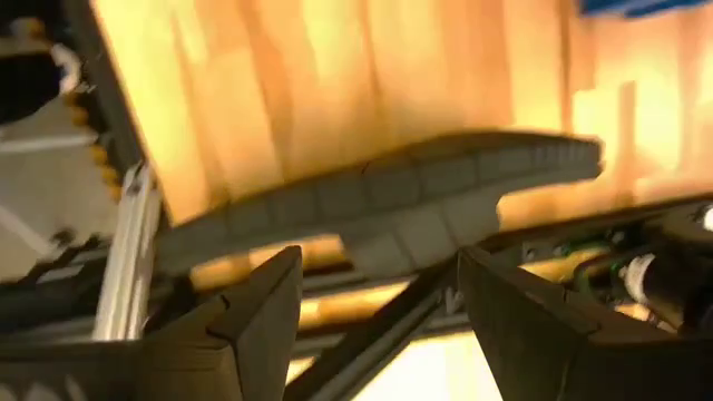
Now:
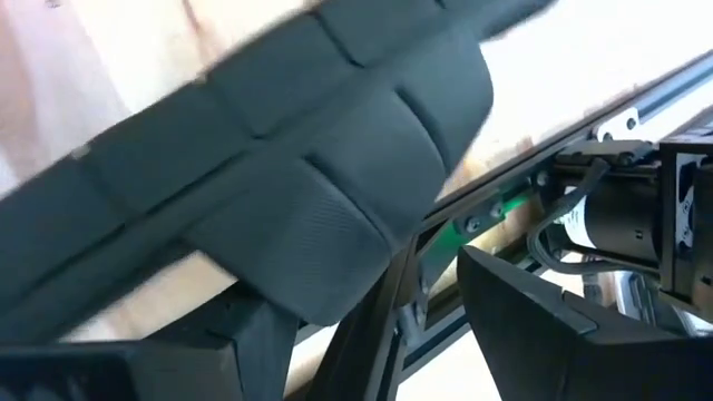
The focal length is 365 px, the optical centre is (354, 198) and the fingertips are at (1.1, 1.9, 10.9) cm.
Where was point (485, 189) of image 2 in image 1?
[556, 231]
